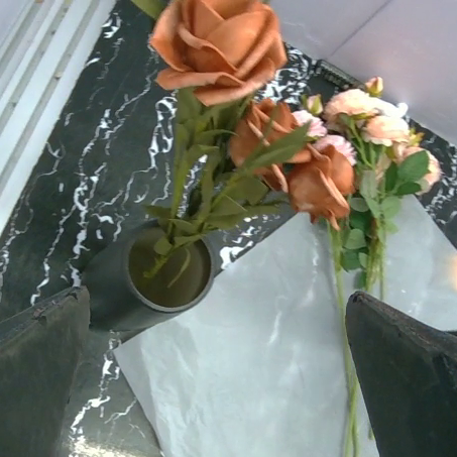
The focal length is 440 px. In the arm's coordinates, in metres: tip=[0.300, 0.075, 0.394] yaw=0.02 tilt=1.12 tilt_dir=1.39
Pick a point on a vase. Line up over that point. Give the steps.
Vase: at (136, 302)
Spot straight below the gripper: (91, 324)
Error right in the picture ≈ 0.010 m
Error up in the picture ≈ 0.012 m
Picture right, in the arm's axes = (cos(yaw), sin(yaw)) = (cos(0.02), sin(0.02)) = (1.000, 0.020)
Picture up, in the arm's axes = (-sin(yaw), cos(yaw)) = (-0.020, 1.000)
Move = error right × picture right + error up × picture up = 0.010 × (1.000, 0.020) + 0.012 × (-0.020, 1.000) = (0.010, 0.012) m
Goal = tip + move = (0.300, 0.075) + (0.010, 0.012) = (0.310, 0.087) m
Distance to move = √(0.010² + 0.012²) = 0.016 m
Lined up before the move (within 0.02 m)? 0.016 < 0.02, so yes
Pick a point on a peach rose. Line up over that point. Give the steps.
Peach rose: at (216, 40)
Spot straight below the gripper: (91, 324)
Error right in the picture ≈ -0.002 m
Error up in the picture ≈ 0.095 m
Picture right, in the arm's axes = (cos(yaw), sin(yaw)) = (cos(0.02), sin(0.02)) = (1.000, 0.020)
Picture up, in the arm's axes = (-sin(yaw), cos(yaw)) = (-0.020, 1.000)
Move = error right × picture right + error up × picture up = -0.002 × (1.000, 0.020) + 0.095 × (-0.020, 1.000) = (-0.004, 0.095) m
Goal = tip + move = (0.300, 0.075) + (-0.004, 0.095) = (0.296, 0.170) m
Distance to move = √((-0.004)² + 0.095²) = 0.095 m
Lined up before the move (within 0.02 m)? 0.095 ≥ 0.02, so no
